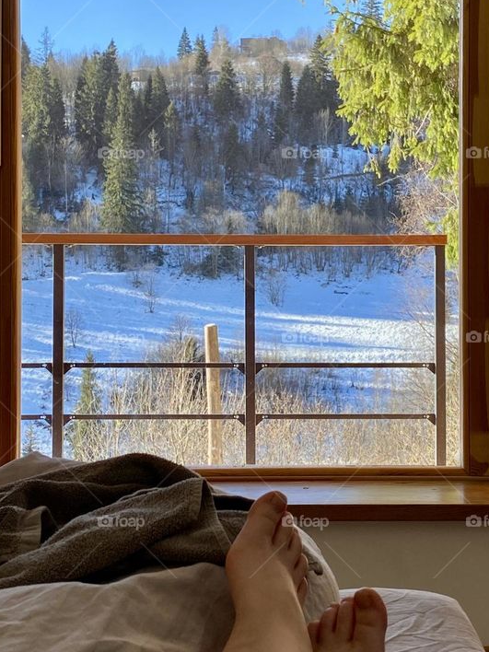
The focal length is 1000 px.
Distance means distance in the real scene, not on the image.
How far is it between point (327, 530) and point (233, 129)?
1170 mm

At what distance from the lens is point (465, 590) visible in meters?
2.58

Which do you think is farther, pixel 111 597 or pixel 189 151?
pixel 189 151

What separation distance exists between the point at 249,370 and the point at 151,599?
1822mm

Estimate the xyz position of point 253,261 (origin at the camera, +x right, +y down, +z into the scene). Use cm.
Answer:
(3, -19, 295)

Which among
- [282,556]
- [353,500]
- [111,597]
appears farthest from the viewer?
[353,500]

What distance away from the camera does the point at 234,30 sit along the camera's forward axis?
2.85 meters

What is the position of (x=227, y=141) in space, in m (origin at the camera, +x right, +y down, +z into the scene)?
(-0.05, -0.54, 2.90)

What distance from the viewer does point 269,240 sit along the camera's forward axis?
9.65ft

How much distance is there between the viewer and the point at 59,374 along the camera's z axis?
2962 millimetres

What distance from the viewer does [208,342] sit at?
2975 mm

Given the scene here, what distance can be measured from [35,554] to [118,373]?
5.64ft

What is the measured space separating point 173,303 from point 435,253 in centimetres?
78

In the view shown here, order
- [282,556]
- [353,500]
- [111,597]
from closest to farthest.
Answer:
[111,597], [282,556], [353,500]

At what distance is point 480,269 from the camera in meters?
2.78

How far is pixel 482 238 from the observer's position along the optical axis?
2.77 metres

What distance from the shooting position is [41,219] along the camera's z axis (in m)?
2.91

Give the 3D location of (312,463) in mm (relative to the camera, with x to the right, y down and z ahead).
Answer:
(202, 405, 2959)

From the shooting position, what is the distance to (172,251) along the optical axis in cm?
293

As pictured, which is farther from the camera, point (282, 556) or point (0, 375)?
point (0, 375)

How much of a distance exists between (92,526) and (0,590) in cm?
15

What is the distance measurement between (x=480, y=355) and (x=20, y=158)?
4.66ft

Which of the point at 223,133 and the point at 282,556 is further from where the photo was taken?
the point at 223,133
